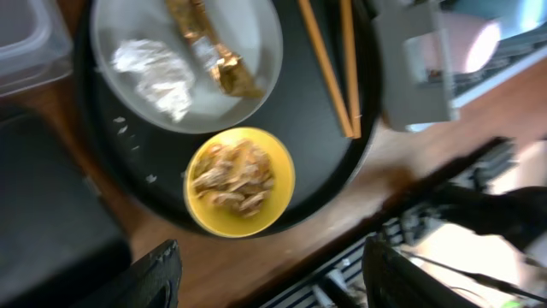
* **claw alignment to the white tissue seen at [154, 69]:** left: 4.4in; up: 1.2in
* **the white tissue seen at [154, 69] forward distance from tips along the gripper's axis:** 7.8in
